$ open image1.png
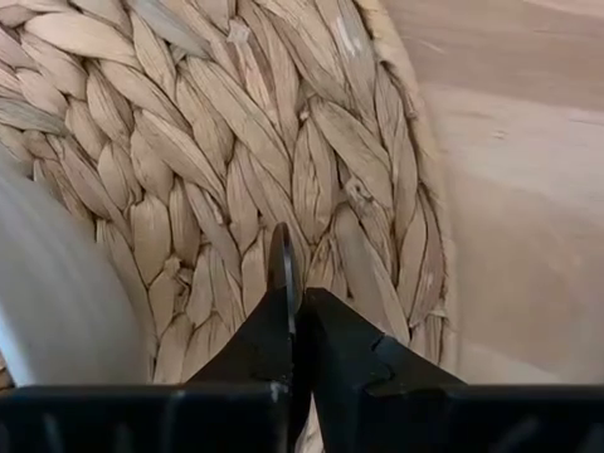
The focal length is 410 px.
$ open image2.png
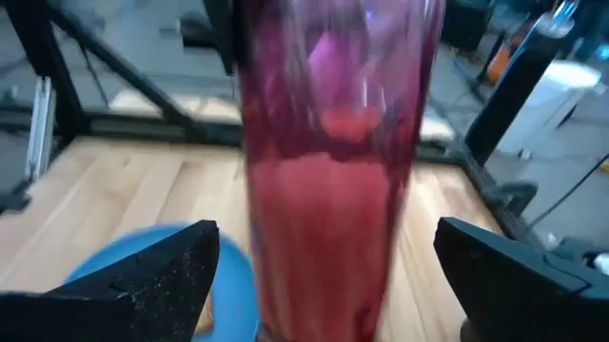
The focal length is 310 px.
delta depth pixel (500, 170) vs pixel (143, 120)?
148.1 cm

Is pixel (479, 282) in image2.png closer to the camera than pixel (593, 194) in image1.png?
yep

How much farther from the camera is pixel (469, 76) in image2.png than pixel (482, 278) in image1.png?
325.8 cm

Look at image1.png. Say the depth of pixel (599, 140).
11.7 cm

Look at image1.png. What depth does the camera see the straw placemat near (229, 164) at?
12.3 cm

